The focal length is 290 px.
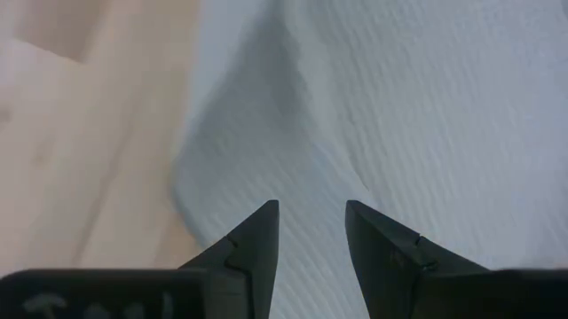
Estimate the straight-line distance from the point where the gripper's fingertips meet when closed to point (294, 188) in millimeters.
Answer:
87

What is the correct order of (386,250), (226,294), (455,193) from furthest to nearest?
(455,193) → (386,250) → (226,294)

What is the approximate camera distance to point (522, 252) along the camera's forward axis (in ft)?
0.709

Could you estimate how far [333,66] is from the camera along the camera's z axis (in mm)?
198

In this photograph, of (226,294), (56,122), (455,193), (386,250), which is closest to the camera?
(226,294)

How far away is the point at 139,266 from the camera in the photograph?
0.609 ft

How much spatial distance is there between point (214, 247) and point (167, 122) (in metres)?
0.140

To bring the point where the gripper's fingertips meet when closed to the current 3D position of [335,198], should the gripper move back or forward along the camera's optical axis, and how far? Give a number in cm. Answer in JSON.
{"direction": "forward", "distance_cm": 9.0}

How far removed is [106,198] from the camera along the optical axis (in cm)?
18.3

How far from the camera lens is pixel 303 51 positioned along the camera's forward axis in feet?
0.641

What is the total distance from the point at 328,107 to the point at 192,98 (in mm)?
91

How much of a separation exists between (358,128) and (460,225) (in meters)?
0.105

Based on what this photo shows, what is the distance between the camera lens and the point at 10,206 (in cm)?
17.6

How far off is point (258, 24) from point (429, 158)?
152 millimetres

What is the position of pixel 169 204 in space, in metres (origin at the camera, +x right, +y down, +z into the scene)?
(-0.076, 0.028, 0.187)

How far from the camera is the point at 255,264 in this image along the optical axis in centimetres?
6.4

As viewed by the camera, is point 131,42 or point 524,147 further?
point 524,147

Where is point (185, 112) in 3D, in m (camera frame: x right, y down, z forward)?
(-0.065, -0.032, 0.187)

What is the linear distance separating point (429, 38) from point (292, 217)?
16.1 cm

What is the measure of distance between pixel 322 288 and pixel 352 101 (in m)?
0.132

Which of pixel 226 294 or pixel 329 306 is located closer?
pixel 226 294

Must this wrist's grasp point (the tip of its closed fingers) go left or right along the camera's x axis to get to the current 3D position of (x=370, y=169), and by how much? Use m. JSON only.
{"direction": "right", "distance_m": 0.049}

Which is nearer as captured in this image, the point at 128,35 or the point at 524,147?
the point at 128,35

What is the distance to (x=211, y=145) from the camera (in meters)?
0.190

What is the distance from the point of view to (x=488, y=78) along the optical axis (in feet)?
0.692

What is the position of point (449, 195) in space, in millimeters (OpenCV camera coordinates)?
(119, 25, 209)

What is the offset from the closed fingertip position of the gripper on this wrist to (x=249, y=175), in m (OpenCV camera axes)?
(-0.034, -0.009, 0.084)
